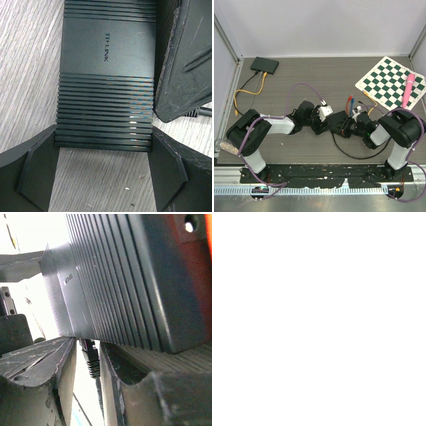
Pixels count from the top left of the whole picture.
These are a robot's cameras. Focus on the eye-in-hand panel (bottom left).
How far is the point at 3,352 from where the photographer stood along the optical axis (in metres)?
0.17

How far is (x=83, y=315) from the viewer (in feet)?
0.30

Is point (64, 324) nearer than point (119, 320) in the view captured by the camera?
No

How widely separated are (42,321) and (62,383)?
42.1 centimetres

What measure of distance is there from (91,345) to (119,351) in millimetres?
27

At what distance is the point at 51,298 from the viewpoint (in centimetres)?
15.2

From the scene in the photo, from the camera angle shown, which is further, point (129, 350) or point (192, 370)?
point (129, 350)

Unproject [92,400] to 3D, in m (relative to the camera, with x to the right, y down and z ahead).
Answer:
(-0.017, 0.098, 0.231)

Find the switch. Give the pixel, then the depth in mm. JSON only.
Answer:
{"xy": [123, 280], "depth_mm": 54}

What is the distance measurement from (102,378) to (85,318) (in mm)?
46

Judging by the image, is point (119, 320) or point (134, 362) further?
point (134, 362)

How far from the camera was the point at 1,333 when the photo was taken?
0.578 feet

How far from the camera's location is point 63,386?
86 mm

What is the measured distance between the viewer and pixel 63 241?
0.293 ft

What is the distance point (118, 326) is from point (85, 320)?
1.24 inches

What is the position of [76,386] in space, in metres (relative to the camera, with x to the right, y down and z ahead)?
(-0.048, 0.106, 0.300)

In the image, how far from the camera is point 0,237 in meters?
0.60

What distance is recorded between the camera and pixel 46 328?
1.462 ft

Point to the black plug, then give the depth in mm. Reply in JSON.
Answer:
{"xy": [91, 360], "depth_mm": 142}
